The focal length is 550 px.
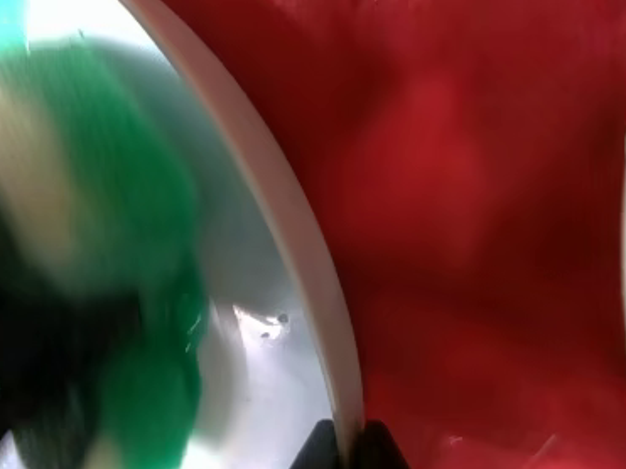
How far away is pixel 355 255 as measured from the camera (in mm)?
96

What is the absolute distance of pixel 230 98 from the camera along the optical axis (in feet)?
0.31

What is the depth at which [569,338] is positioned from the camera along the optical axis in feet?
0.26

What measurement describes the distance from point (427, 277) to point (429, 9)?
0.135 feet

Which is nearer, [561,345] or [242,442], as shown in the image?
[561,345]

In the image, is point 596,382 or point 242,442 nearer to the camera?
point 596,382

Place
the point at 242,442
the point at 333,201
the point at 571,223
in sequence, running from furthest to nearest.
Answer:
the point at 242,442, the point at 333,201, the point at 571,223

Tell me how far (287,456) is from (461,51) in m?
0.09

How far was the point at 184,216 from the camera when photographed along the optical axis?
3.74 inches

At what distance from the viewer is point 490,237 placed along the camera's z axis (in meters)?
0.08

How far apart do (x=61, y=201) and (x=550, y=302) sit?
78 mm

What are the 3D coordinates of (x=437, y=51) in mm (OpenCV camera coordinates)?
(18, -26, 77)

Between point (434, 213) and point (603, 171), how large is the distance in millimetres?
25

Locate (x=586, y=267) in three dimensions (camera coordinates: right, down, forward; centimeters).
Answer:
(3.9, 0.5, 7.5)

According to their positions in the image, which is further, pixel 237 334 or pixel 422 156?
pixel 237 334

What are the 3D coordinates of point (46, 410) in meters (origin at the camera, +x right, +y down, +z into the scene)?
(-0.051, 0.034, 0.108)

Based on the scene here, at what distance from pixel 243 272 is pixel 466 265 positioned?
0.137ft

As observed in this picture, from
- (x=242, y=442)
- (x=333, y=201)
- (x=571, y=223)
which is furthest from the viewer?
(x=242, y=442)

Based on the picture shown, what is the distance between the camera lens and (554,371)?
8.3 centimetres

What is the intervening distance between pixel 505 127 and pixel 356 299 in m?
0.04

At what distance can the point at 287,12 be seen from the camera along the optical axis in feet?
0.29

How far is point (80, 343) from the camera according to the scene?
107 millimetres

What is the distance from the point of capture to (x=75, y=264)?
9.5cm
